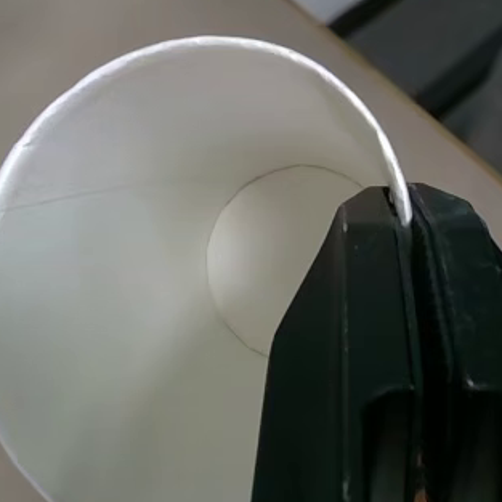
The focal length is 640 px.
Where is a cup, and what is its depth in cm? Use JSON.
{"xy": [159, 210], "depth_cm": 14.1}
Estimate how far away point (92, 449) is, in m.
0.098
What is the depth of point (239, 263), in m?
0.161
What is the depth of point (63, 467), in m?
0.092
